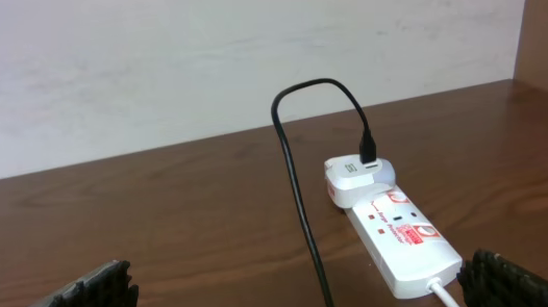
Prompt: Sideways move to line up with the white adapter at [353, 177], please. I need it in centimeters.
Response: It comes to 6.5 cm to the right.

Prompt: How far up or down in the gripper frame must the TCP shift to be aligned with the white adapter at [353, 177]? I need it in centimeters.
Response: It's 8.2 cm down.

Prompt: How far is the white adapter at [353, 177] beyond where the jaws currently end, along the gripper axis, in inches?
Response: Roughly 9.2 in.

